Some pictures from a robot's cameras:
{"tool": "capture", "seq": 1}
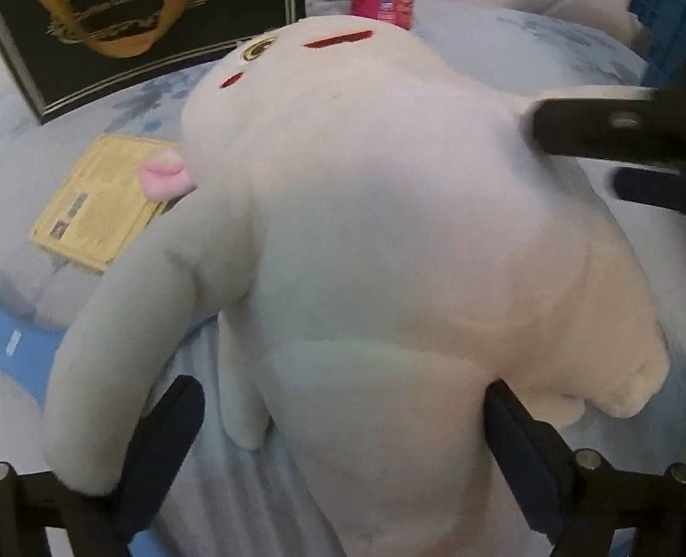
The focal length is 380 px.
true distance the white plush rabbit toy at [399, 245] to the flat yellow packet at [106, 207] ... 7.9 in
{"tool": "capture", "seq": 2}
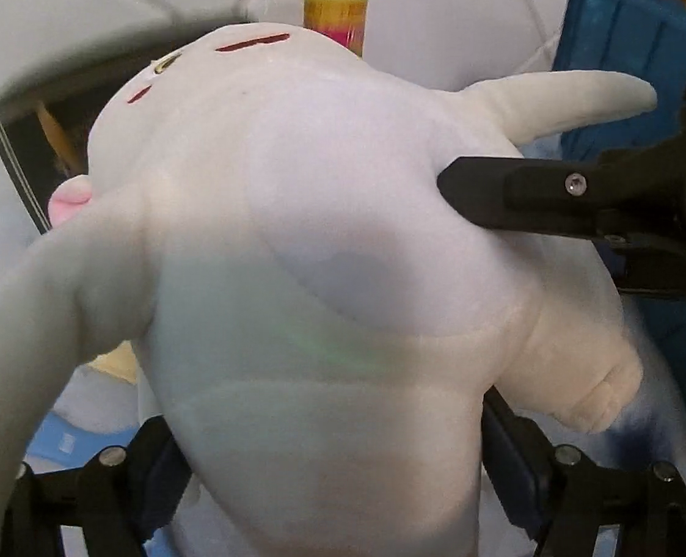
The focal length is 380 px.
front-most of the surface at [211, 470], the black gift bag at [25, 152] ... The surface at [211, 470]
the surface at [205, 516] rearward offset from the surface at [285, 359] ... 4.8 in
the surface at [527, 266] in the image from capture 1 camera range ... 4.0 in
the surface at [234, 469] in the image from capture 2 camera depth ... 3.2 in
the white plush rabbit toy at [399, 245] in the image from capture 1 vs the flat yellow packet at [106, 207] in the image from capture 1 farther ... The flat yellow packet
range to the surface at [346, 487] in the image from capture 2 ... 3.2 in
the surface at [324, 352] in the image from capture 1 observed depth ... 4.0 in
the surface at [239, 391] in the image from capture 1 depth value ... 6.5 in
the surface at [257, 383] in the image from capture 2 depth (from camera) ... 3.2 in
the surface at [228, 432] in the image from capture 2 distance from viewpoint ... 3.2 in
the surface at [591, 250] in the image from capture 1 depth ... 4.2 in
